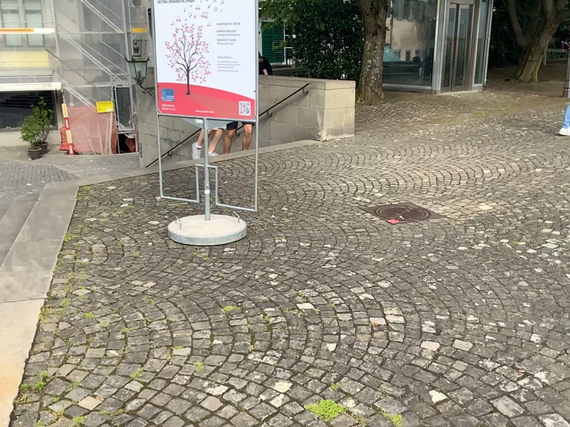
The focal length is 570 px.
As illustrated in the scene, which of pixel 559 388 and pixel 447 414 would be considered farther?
pixel 559 388

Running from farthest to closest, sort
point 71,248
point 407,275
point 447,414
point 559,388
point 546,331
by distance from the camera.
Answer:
point 71,248
point 407,275
point 546,331
point 559,388
point 447,414

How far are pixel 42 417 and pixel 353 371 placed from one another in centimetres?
134

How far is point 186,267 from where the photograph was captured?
3919mm

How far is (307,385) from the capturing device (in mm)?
2549

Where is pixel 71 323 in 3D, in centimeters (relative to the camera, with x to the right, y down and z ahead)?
(-114, 59, 306)

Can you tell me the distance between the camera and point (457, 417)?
7.62 feet

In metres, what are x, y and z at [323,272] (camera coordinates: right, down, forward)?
(0.26, 0.40, 3.85)

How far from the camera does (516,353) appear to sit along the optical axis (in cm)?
282

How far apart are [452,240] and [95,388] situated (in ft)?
9.56

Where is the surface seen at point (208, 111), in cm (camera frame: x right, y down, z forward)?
(-59, -79, 442)

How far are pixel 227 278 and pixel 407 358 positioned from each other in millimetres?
1404

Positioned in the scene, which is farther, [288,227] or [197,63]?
[288,227]

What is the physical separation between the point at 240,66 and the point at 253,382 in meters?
2.51

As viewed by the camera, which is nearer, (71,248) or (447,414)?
(447,414)

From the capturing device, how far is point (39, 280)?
11.9 ft

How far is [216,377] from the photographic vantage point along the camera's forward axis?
2597mm

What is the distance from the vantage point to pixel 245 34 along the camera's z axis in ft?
13.7

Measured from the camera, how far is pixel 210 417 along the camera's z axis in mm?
2310

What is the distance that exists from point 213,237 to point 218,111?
38.5 inches

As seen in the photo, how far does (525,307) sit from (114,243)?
9.55 feet

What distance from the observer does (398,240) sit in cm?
445

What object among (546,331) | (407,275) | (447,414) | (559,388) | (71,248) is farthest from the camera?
(71,248)
